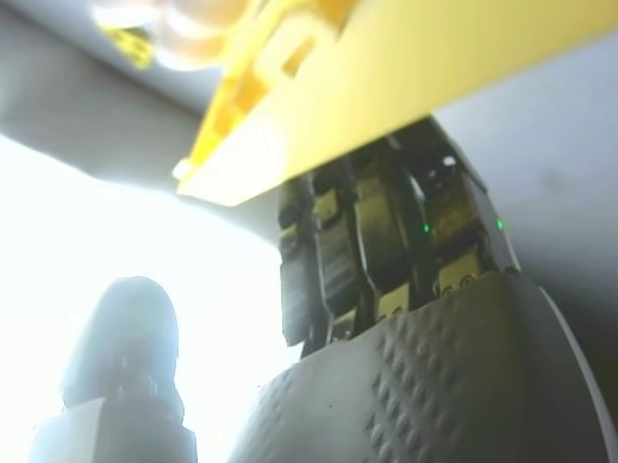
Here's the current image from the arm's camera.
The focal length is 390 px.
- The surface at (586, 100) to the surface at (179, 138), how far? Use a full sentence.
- As the crow flies, the surface at (586, 100) to the surface at (179, 138) is 35.4 centimeters.
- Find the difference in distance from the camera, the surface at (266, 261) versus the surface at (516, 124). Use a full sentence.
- Along the viewing axis, the surface at (266, 261) lies beyond the surface at (516, 124) by 16.8 centimeters.
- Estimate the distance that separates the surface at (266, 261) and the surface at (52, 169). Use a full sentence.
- Measured point to point, the surface at (266, 261) and the surface at (52, 169) are 22.5 centimeters apart.
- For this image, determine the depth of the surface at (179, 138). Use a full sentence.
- From the viewpoint of this photo, the surface at (179, 138) is 42.3 centimeters away.
